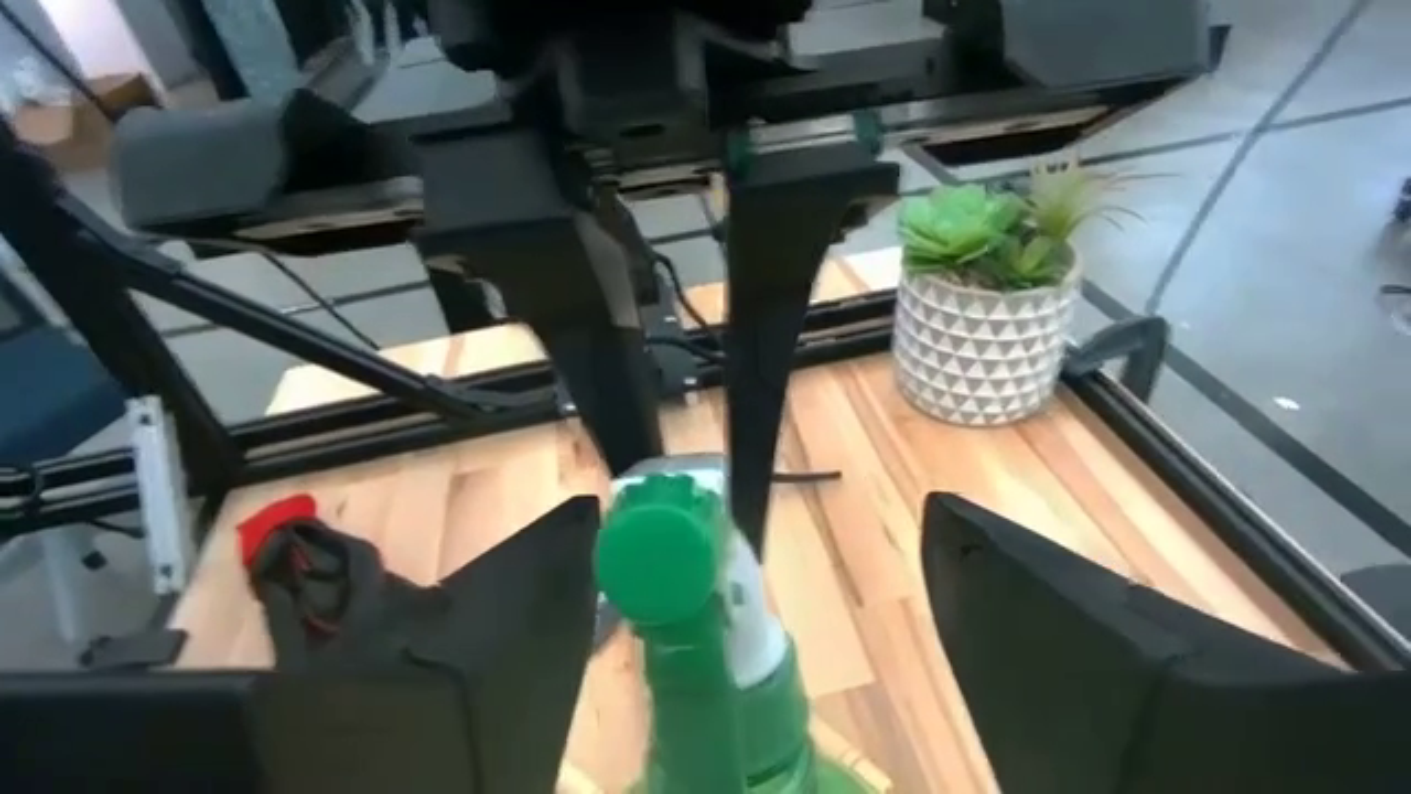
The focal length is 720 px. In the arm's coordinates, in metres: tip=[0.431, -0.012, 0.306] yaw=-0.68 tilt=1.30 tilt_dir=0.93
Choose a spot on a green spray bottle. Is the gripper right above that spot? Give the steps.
Green spray bottle: pixel (677, 563)
Where the gripper would land: (783, 679)
Offset right in the image ~ -0.011 m
Offset up in the image ~ -0.023 m (as if seen from straight overhead; perspective puts the point's pixel above the landing spot)
Image right, in the arm's axes = (cos(yaw), sin(yaw)) = (cos(-0.68), sin(-0.68)) = (0.778, -0.629)
Image up, in the arm's axes = (-sin(yaw), cos(yaw)) = (0.629, 0.778)
Move = offset right * image right + offset up * image up = -0.011 * (0.778, -0.629) + (-0.023) * (0.629, 0.778) = (-0.023, -0.011) m
Goal = tip + move = (0.431, -0.012) + (-0.023, -0.011) = (0.408, -0.023) m
Distance to move = sqrt((-0.023)**2 + (-0.011)**2) = 0.025 m
Lined up (within 0.02 m)? 0.025 >= 0.02, so no
